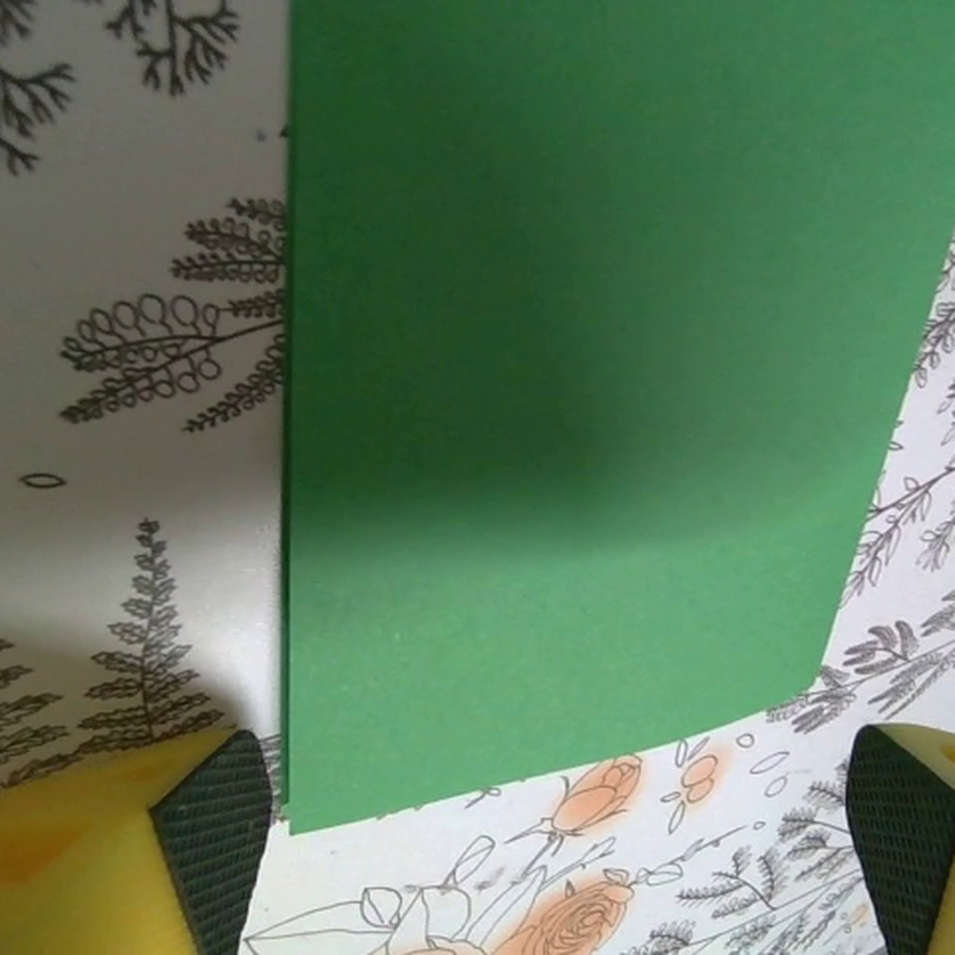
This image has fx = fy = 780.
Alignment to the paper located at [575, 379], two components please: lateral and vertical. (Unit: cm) Right: 0.2 cm; up: 4.1 cm
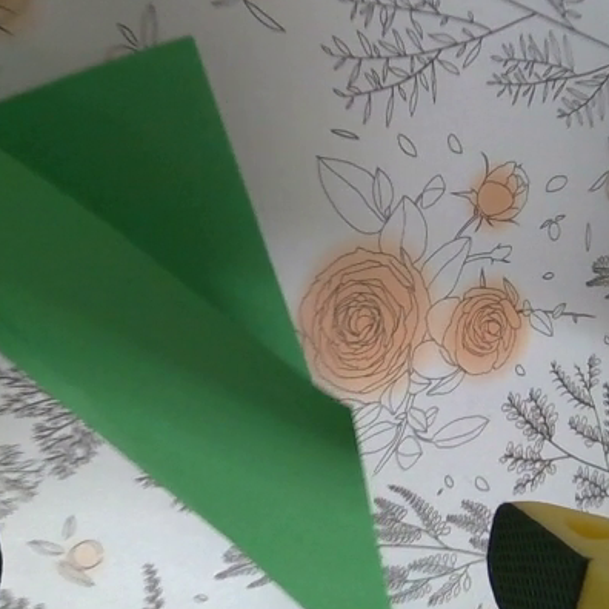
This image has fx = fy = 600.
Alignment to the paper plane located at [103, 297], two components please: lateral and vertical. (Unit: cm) Left: 2.8 cm; up: 2.2 cm
